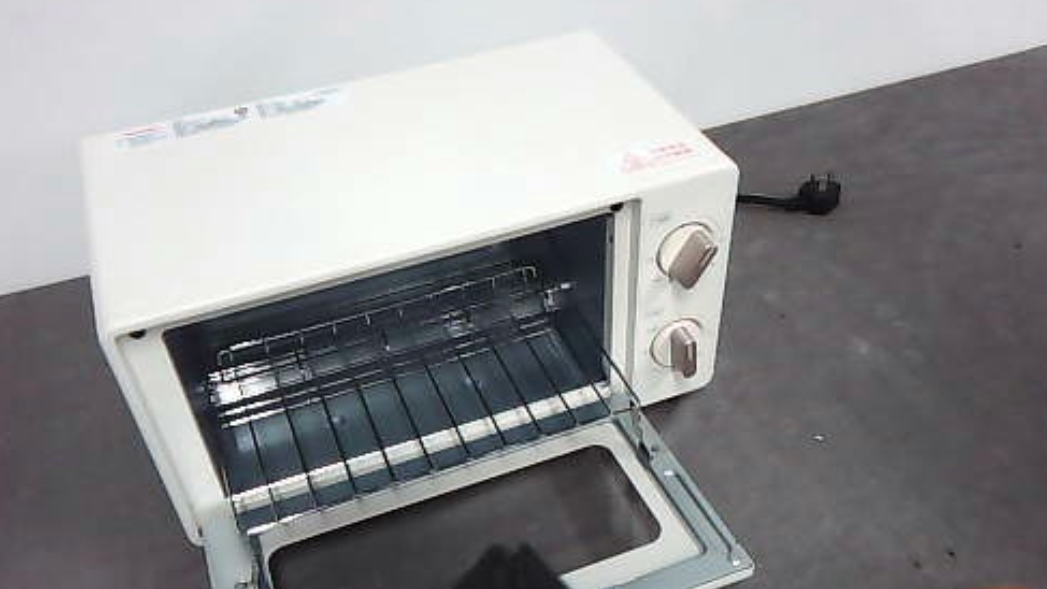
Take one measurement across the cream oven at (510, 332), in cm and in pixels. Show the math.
Physical size ≈ 35.3 cm
Endpoints: (150, 455), (725, 260)
Size in the image = √((725 − 150)² + (455 − 260)²) = 607 px
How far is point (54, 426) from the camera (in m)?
0.723
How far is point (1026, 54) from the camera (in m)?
1.053
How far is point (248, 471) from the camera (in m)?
0.618
